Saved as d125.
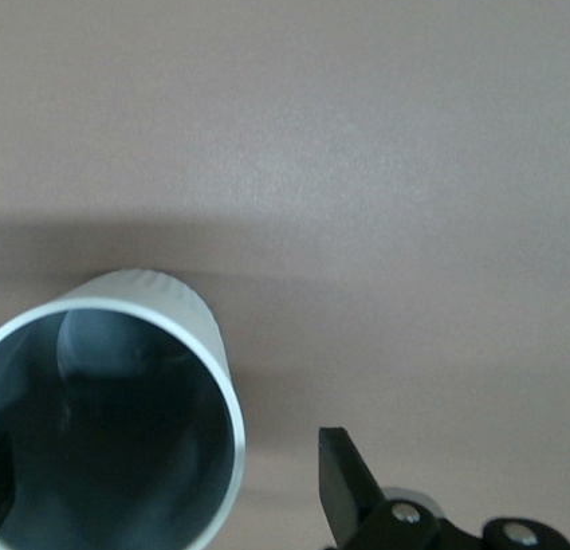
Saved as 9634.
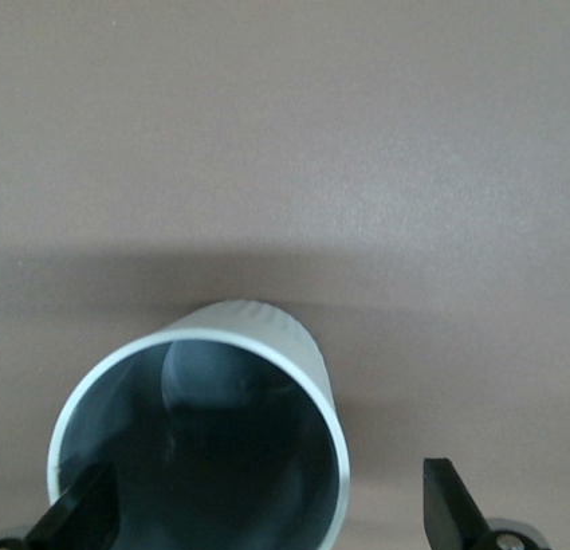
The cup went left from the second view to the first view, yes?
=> Yes
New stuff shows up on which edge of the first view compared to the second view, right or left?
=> Right
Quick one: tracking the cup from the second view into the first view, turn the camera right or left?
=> Left
